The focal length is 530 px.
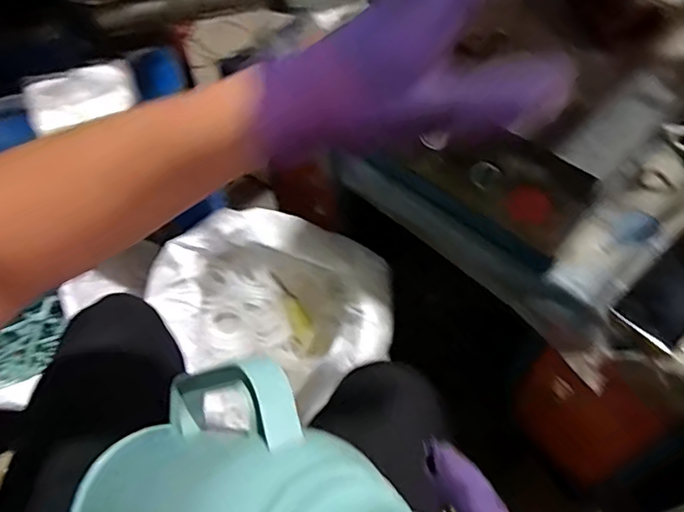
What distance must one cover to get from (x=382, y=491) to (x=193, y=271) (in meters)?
0.54

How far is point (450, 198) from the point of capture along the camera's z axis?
0.65m

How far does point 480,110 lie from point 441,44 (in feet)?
0.12

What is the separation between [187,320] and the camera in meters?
0.72

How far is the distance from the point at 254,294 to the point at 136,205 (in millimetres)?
573

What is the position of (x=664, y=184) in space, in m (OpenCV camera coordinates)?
(0.417, -0.093, 0.688)

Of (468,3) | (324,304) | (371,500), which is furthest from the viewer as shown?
(324,304)

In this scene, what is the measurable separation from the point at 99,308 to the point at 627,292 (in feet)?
1.90

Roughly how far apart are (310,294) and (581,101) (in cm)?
47.9

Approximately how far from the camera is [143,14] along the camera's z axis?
2.427 feet

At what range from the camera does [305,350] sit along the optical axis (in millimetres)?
839

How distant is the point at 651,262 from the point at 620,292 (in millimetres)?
59

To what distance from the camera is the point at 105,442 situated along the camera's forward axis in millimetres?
499

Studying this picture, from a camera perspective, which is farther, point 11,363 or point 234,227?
point 11,363

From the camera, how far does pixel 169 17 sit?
0.76 metres

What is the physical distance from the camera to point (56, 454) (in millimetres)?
488

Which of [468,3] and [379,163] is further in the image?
[379,163]

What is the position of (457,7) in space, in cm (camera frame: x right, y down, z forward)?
(5.3, -11.4, 24.4)

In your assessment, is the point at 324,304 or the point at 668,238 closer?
the point at 668,238

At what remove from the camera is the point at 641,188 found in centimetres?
67.8

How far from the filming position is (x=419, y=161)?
64.5 centimetres

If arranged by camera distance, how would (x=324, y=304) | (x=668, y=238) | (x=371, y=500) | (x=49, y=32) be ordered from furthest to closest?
1. (x=324, y=304)
2. (x=49, y=32)
3. (x=668, y=238)
4. (x=371, y=500)

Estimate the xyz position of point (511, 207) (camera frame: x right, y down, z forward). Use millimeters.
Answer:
(193, -56, 606)
